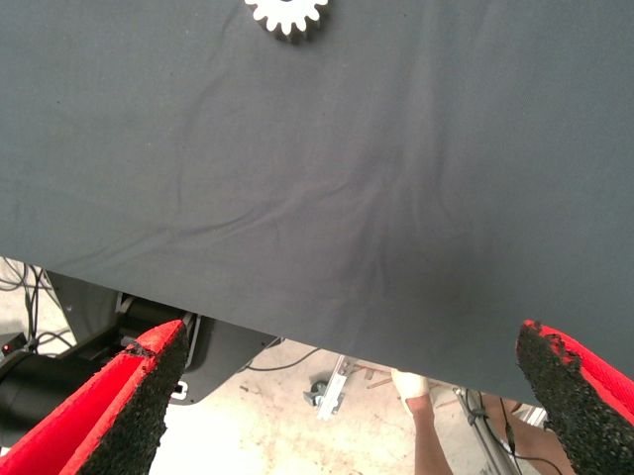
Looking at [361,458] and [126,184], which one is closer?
[126,184]

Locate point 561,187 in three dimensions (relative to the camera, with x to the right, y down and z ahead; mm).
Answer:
(182, -34, 289)

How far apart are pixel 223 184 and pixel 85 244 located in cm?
12.7

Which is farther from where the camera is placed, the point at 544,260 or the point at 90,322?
the point at 90,322

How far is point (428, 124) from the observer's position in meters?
0.28

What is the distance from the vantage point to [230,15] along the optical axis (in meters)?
0.26

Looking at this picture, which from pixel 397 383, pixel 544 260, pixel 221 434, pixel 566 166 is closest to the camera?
pixel 566 166

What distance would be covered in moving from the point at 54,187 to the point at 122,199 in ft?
0.17

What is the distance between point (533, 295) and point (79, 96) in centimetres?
38.5

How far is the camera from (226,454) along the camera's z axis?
4.690ft

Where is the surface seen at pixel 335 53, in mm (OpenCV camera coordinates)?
(9, -125, 265)

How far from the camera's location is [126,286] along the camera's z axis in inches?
12.45

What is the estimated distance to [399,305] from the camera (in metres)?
0.32

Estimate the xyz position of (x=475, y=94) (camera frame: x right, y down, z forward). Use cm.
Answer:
(10.9, -9.9, 27.1)

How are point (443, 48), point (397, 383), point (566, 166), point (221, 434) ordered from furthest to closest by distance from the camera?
point (221, 434) → point (397, 383) → point (566, 166) → point (443, 48)

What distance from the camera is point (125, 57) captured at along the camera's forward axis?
0.27 metres

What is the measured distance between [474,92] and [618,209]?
0.15 metres

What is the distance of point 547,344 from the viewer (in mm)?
85

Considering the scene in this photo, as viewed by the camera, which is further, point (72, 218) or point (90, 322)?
point (90, 322)

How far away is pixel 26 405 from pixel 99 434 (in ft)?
2.05

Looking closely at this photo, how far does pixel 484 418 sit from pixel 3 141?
3.601 feet

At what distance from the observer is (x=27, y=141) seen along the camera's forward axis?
28.5 cm

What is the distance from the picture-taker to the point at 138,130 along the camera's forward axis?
0.925 ft
